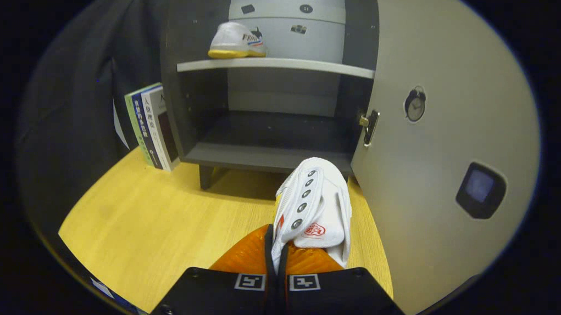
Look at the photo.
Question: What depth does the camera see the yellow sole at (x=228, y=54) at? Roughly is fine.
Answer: Its depth is about 21 centimetres.

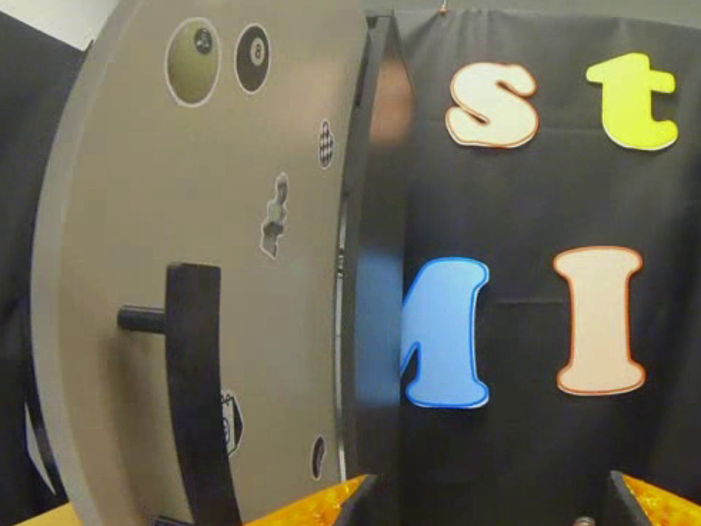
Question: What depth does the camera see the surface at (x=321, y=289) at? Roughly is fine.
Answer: Its depth is about 42 centimetres.

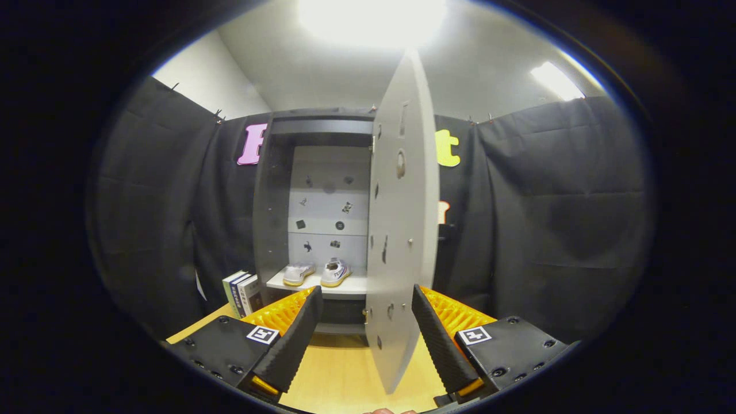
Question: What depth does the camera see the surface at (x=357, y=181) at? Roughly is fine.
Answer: Its depth is about 81 centimetres.

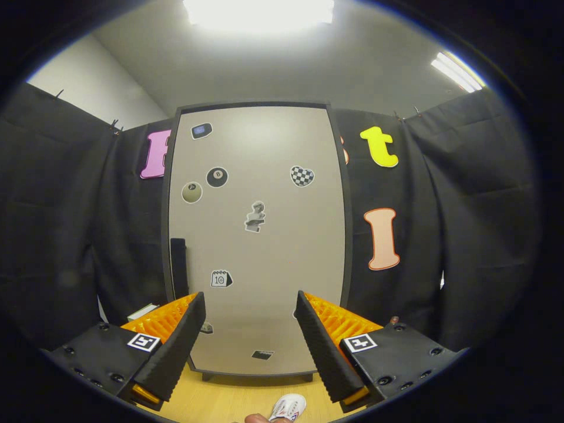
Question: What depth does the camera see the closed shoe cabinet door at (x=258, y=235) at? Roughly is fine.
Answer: Its depth is about 33 centimetres.

